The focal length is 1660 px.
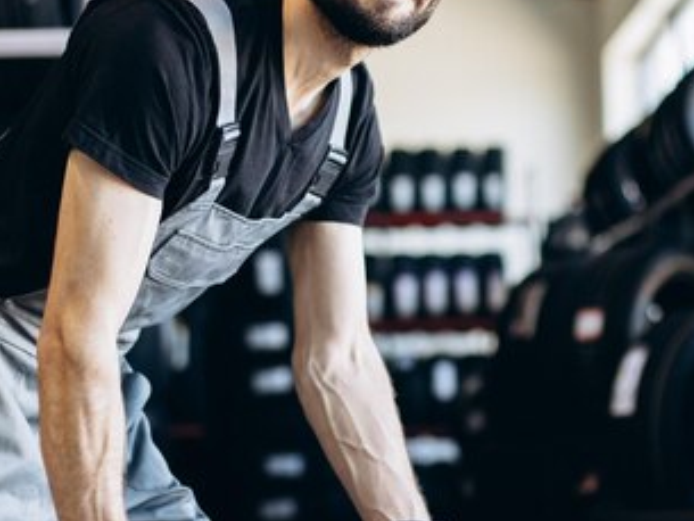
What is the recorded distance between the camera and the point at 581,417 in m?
5.83

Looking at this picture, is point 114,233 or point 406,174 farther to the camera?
point 406,174

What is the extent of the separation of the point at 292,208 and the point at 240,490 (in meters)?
6.57

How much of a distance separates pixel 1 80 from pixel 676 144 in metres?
4.47

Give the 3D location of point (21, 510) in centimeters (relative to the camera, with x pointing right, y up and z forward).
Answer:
(-42, -32, 216)

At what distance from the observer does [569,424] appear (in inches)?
232

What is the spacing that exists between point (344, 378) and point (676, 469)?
2522 mm

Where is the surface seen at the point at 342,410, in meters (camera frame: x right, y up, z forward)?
(-0.01, -0.21, 2.30)

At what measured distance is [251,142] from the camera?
2.06 metres

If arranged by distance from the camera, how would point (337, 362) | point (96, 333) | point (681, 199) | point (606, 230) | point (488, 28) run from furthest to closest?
point (488, 28) → point (606, 230) → point (681, 199) → point (337, 362) → point (96, 333)

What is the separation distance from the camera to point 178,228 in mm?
2098

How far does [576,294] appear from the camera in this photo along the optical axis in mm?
5952

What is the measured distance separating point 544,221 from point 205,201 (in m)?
9.56

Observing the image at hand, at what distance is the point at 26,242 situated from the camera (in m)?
2.09

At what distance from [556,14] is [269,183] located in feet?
38.3

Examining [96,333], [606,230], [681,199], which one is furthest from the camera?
[606,230]

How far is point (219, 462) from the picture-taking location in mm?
8786

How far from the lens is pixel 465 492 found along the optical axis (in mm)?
7489

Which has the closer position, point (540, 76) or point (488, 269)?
point (488, 269)

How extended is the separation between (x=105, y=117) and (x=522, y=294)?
214 inches

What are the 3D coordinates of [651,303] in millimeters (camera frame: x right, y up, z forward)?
(1095, -155, 5951)

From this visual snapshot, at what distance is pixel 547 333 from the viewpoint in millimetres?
5953

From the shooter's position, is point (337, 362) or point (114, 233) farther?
point (337, 362)
